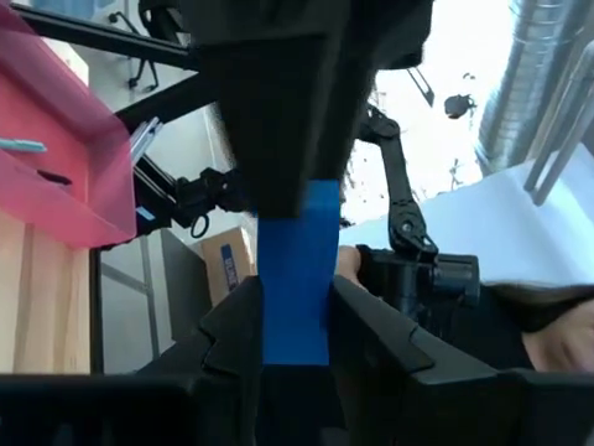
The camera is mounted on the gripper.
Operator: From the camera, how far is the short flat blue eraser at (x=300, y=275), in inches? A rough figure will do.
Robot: 4 in.
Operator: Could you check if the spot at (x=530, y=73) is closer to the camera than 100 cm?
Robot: nope
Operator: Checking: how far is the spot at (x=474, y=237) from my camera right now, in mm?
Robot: Its depth is about 3007 mm.
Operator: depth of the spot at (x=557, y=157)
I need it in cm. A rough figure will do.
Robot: Depth: 273 cm.
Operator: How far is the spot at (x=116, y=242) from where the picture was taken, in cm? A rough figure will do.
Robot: Roughly 45 cm.
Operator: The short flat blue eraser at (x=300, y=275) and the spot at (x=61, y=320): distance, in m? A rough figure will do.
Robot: approx 0.39 m
